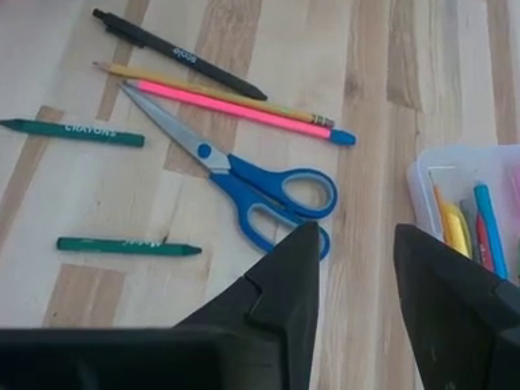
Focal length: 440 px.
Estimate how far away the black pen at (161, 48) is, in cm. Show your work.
Real size ~ 14.4 cm
Endpoints: (93, 14), (265, 100)
Size in the image = sqrt((265 - 93)**2 + (100 - 14)**2) = 192 px
Distance = focal length * real size / size in the image = 440 * 14.4 / 192 = 33.0 cm
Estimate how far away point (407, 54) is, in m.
0.444
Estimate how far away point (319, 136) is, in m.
0.365
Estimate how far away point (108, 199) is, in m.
0.291
